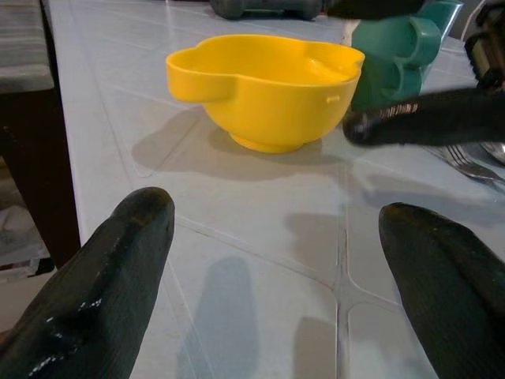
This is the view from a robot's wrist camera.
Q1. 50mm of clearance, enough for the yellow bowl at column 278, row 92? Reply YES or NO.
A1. NO.

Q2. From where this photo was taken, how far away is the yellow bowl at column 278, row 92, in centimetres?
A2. It's about 17.1cm away.

